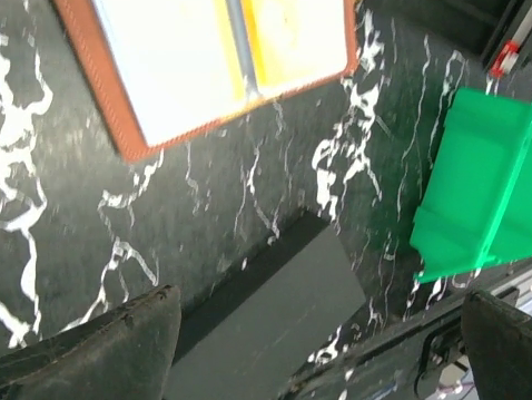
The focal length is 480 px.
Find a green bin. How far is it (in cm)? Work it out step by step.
Position in the image: (513, 143)
Opposite edges: (473, 270), (526, 102)
Span in pixels = √((526 - 473)² + (270 - 102)²) = 176 px
Physical span ≈ 13.6 cm
Depth = focal length × physical span / span in pixels = 480 × 13.6 / 176 = 37.1 cm
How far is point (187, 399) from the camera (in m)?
0.317
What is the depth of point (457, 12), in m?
0.273
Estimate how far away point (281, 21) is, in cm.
26.1
